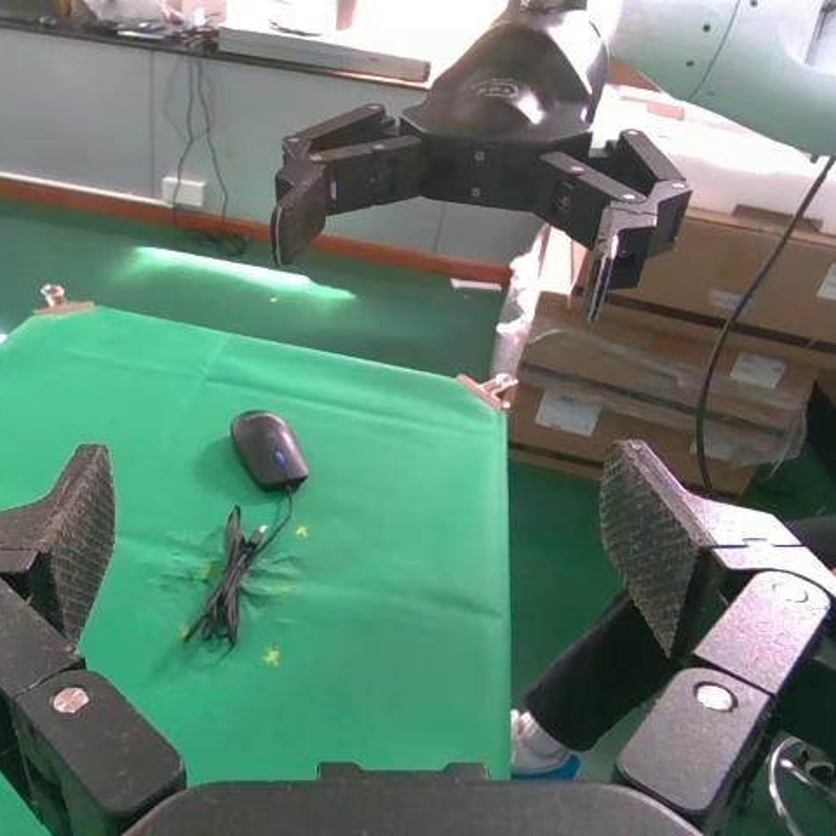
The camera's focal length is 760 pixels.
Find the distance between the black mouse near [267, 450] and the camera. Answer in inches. Somewhere near 28.6 in.
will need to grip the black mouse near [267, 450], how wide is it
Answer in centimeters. Somewhere near 5.8 cm.
